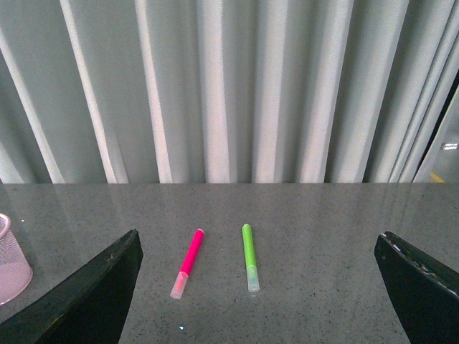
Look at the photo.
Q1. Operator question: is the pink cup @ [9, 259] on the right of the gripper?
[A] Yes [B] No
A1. B

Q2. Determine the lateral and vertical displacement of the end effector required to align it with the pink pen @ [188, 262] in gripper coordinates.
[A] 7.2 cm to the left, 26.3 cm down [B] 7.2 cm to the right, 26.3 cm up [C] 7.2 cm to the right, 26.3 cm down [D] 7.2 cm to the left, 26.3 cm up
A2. A

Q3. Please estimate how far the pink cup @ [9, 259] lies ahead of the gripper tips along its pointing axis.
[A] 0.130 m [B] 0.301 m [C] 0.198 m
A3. C

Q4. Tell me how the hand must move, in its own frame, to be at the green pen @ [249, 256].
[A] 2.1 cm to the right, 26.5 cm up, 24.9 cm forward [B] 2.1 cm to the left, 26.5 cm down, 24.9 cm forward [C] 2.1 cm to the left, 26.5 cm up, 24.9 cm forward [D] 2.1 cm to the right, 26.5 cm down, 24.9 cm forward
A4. D

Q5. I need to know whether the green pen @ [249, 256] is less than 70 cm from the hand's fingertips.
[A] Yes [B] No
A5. A

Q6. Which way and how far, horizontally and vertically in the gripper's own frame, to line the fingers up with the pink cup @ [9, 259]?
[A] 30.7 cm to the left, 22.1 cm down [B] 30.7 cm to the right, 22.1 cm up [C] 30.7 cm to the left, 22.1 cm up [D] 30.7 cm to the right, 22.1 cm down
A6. A

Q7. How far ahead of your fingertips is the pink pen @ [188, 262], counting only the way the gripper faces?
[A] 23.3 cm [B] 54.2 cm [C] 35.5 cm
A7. A

